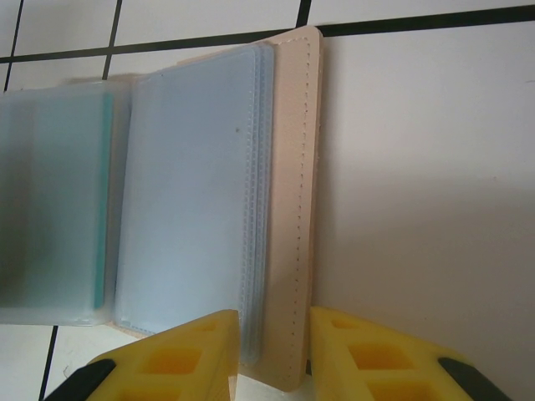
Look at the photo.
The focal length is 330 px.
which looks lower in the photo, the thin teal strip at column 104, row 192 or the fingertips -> The fingertips
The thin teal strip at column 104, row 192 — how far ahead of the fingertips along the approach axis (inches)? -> 1.8 in
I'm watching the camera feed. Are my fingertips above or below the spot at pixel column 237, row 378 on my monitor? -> Above
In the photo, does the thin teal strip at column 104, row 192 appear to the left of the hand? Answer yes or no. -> Yes
